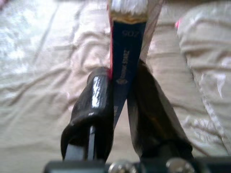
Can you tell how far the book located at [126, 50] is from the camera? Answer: 5.9 cm.
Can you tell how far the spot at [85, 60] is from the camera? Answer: 53.3 cm.
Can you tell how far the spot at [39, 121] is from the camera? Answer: 40.6 cm.
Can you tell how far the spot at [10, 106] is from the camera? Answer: 44.5 cm.
